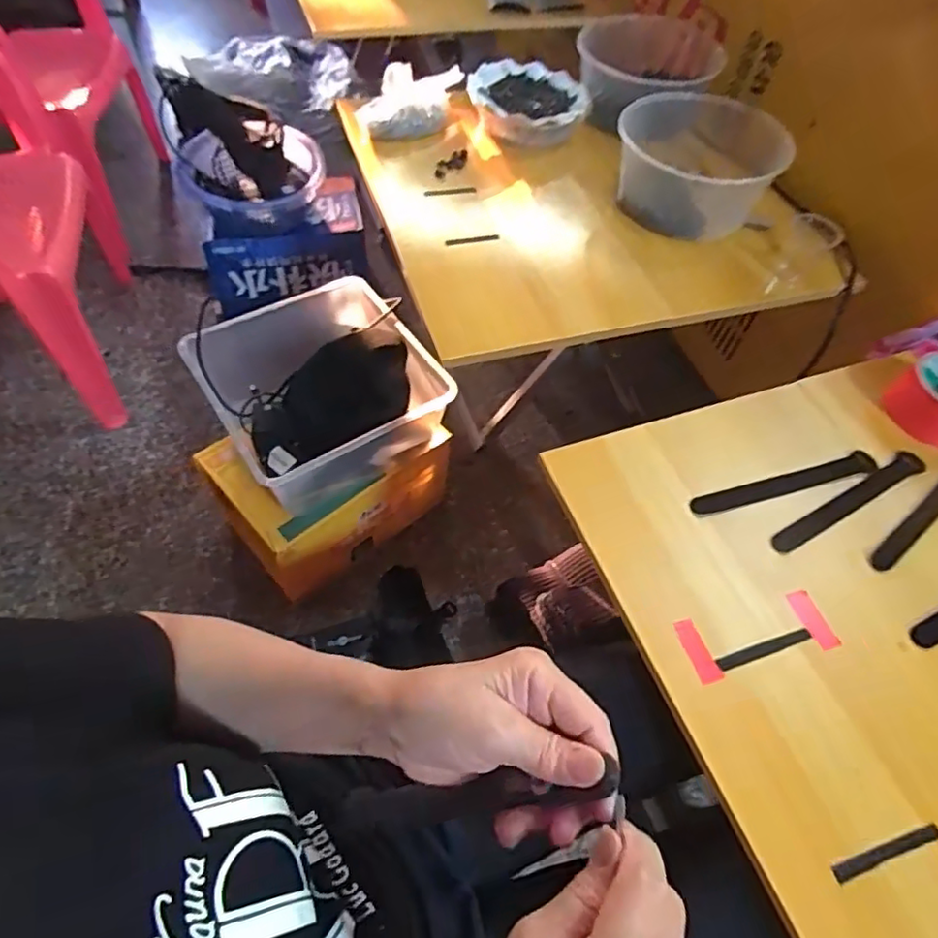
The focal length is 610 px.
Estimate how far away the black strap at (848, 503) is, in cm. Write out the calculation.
Opposite edges: (772, 546), (918, 457)
Physical span ~ 15.6 cm
Span in pixels = sqrt((918 - 772)**2 + (546 - 457)**2) = 171 px
Depth = focal length * physical span / span in pixels = 610 * 15.6 / 171 = 55.6 cm
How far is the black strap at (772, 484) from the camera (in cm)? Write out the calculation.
Opposite edges: (690, 508), (873, 458)
Physical span ~ 17.2 cm
Span in pixels = sqrt((873 - 690)**2 + (508 - 458)**2) = 190 px
Depth = focal length * physical span / span in pixels = 610 * 17.2 / 190 = 55.2 cm
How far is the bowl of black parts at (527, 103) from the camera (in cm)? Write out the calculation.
Opposite edges: (470, 100), (589, 100)
Physical span ~ 19.2 cm
Span in pixels = 589 - 470 = 119 px
Depth = focal length * physical span / span in pixels = 610 * 19.2 / 119 = 98.4 cm
